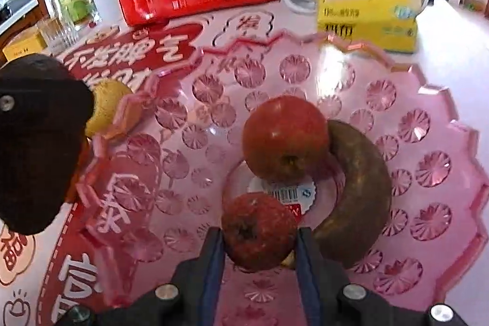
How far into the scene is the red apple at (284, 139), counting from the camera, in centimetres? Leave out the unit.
19.9

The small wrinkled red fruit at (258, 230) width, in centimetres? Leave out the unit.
3.0

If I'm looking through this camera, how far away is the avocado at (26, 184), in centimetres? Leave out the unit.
8.8

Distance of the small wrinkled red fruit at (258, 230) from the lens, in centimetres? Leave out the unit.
10.9

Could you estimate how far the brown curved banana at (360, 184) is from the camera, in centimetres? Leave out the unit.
18.3

